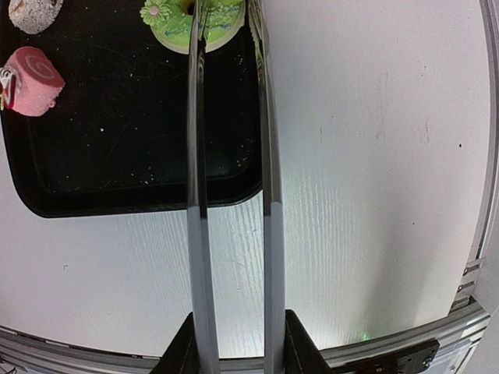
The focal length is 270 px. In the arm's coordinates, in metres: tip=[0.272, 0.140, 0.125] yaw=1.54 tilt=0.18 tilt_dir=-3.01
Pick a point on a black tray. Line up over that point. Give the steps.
Black tray: at (106, 152)
Where the gripper would land: (246, 207)
Error right in the image ≈ -0.118 m
Error up in the image ≈ 0.049 m
Image right, in the arm's axes = (cos(yaw), sin(yaw)) = (cos(1.54), sin(1.54)) = (0.031, 1.000)
Image up, in the arm's axes = (-sin(yaw), cos(yaw)) = (-1.000, 0.031)
Move = error right · image right + error up · image up = -0.118 · (0.031, 1.000) + 0.049 · (-1.000, 0.031) = (-0.053, -0.116) m
Goal = tip + move = (0.272, 0.140) + (-0.053, -0.116) = (0.219, 0.024) m
Distance to move = √((-0.053)² + (-0.116)²) = 0.128 m
Lined up before moving (within 0.02 m)? 0.128 ≥ 0.02, so no
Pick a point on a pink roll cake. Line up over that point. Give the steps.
Pink roll cake: at (40, 83)
Where the gripper would land: (246, 207)
Error right in the image ≈ -0.156 m
Error up in the image ≈ 0.112 m
Image right, in the arm's axes = (cos(yaw), sin(yaw)) = (cos(1.54), sin(1.54)) = (0.031, 1.000)
Image up, in the arm's axes = (-sin(yaw), cos(yaw)) = (-1.000, 0.031)
Move = error right · image right + error up · image up = -0.156 · (0.031, 1.000) + 0.112 · (-1.000, 0.031) = (-0.117, -0.153) m
Goal = tip + move = (0.272, 0.140) + (-0.117, -0.153) = (0.155, -0.013) m
Distance to move = √((-0.117)² + (-0.153)²) = 0.193 m
Lined up before moving (within 0.02 m)? 0.193 ≥ 0.02, so no
